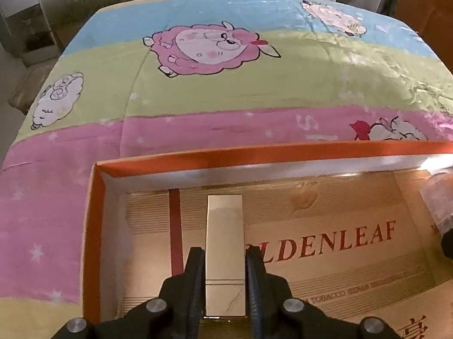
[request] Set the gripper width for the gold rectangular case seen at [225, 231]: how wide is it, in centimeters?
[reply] 1.7 cm
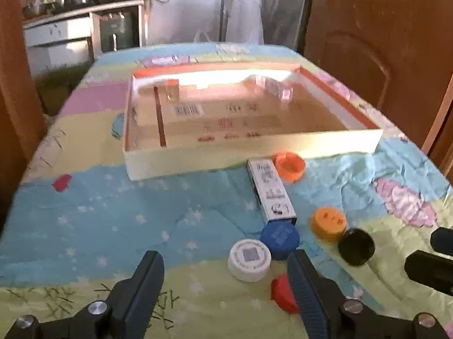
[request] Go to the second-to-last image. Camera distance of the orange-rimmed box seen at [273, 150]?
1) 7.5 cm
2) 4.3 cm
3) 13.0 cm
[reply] 3
